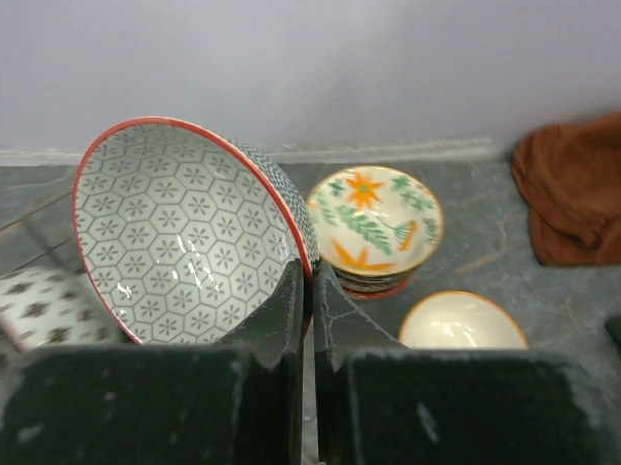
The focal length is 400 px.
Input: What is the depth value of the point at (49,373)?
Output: About 3.3cm
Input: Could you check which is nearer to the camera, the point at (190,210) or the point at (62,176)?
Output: The point at (190,210)
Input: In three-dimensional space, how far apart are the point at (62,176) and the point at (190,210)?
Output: About 35.9cm
